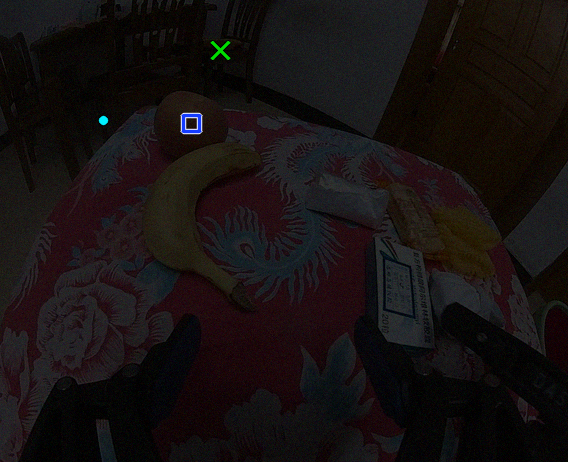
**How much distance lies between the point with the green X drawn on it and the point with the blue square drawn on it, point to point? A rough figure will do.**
roughly 1514 mm

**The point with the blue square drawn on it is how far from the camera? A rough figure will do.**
It's 208 mm away.

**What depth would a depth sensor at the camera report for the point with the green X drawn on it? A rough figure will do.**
Somewhere near 1272 mm.

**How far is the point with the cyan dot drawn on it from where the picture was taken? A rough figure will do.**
The camera is 996 mm from the point with the cyan dot drawn on it.

